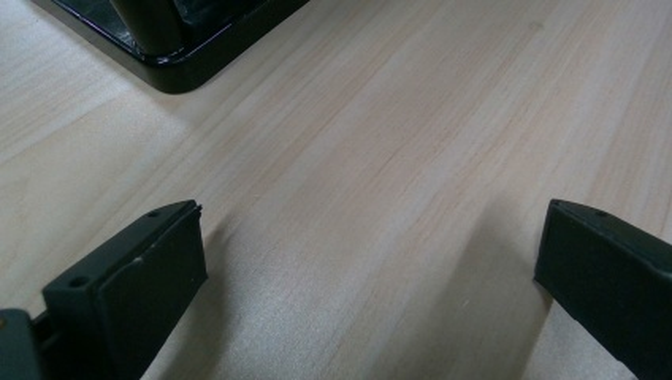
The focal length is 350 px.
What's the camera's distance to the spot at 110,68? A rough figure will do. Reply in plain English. Estimated at 0.13 meters.
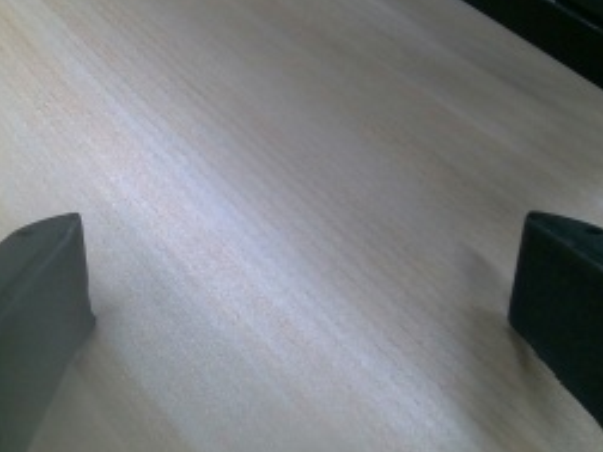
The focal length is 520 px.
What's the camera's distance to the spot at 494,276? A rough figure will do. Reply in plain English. Estimated at 0.11 meters.
